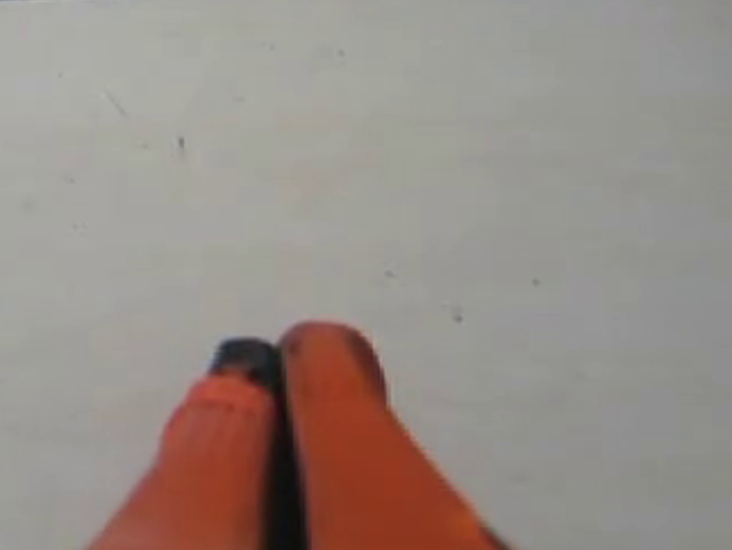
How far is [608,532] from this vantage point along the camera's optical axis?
38.2 cm

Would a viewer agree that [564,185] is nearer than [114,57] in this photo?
Yes

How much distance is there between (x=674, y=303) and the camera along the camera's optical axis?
1.525 ft

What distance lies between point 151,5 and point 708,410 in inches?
16.74

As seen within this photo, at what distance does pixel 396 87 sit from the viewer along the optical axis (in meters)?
0.599

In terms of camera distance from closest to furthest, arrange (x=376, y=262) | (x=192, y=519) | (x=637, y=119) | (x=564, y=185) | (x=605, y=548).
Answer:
1. (x=192, y=519)
2. (x=605, y=548)
3. (x=376, y=262)
4. (x=564, y=185)
5. (x=637, y=119)

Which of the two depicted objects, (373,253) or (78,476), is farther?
(373,253)

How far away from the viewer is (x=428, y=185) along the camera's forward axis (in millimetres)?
529

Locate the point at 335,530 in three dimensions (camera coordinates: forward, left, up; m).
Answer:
(0.083, 0.002, -0.018)

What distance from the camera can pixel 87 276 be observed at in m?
0.484

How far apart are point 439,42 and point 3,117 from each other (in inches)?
9.78

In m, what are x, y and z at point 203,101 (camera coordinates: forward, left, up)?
(0.594, 0.087, 0.093)

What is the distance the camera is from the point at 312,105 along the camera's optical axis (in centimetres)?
58.7

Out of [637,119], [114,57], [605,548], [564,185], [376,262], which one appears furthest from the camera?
[114,57]

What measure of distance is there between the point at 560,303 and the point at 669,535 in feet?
0.360

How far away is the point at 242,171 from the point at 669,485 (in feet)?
0.804

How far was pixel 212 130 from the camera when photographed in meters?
0.570

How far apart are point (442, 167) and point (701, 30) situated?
0.199m

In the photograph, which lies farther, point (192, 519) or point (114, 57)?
point (114, 57)

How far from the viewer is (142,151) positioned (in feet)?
1.827

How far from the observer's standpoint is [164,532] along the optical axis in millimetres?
82

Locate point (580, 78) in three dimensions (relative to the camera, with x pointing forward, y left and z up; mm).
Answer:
(601, -115, 105)

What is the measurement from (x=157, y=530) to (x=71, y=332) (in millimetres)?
388
